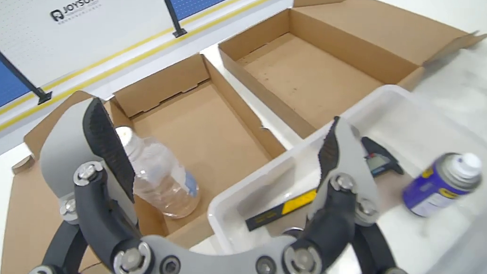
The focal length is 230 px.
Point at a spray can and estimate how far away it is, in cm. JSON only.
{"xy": [441, 182], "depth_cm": 21.8}
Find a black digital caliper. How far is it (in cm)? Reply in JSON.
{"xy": [378, 164], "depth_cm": 31.5}
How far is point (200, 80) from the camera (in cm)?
51.7
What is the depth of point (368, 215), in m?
0.080
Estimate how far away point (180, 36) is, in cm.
235.4
